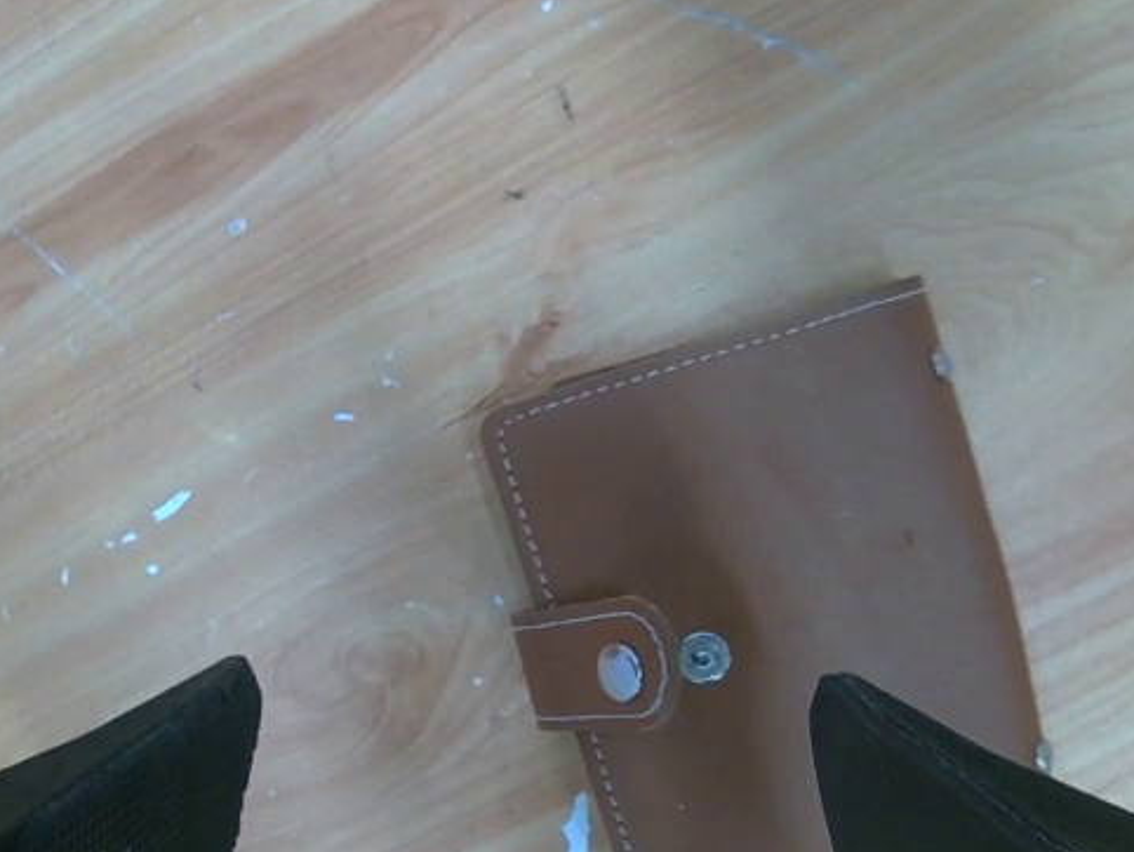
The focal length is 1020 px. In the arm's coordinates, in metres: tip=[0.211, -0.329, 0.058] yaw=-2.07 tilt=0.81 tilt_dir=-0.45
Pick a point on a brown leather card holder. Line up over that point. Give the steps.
Brown leather card holder: pixel (739, 481)
Where the gripper would land: (545, 666)
Error right in the picture ≈ 0.032 m
Error up in the picture ≈ 0.032 m
Picture right, in the arm's axes = (cos(yaw), sin(yaw)) = (cos(-2.07), sin(-2.07)) = (-0.479, -0.878)
Picture up, in the arm's axes = (-sin(yaw), cos(yaw)) = (0.878, -0.479)
Move = error right × picture right + error up × picture up = 0.032 × (-0.479, -0.878) + 0.032 × (0.878, -0.479) = (0.013, -0.043) m
New position = tip + move = (0.211, -0.329) + (0.013, -0.043) = (0.224, -0.372) m
Distance to move = √(0.013² + (-0.043)²) = 0.045 m
Lined up before the move (within 0.02 m)? 0.045 ≥ 0.02, so no
